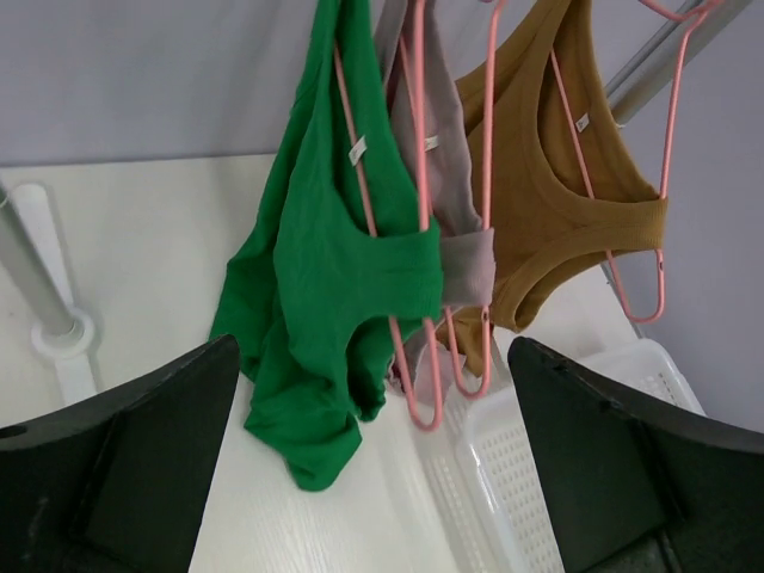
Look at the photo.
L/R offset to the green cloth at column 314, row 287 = left by 5.6 centimetres
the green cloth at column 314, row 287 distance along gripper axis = 16.9 centimetres
